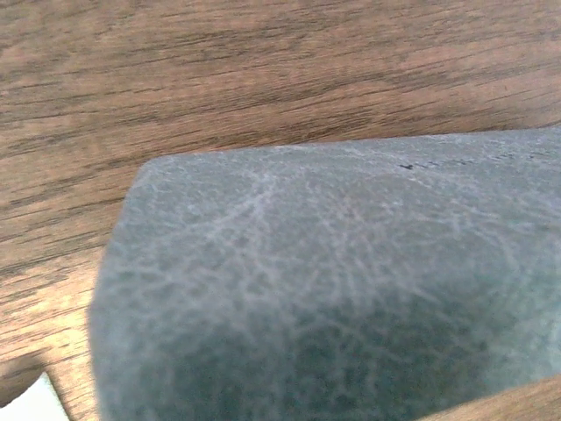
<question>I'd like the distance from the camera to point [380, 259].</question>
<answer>It's 0.030 m away.</answer>
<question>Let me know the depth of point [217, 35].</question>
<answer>The depth is 0.095 m.</answer>
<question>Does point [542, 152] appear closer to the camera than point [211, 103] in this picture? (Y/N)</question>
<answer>Y.</answer>
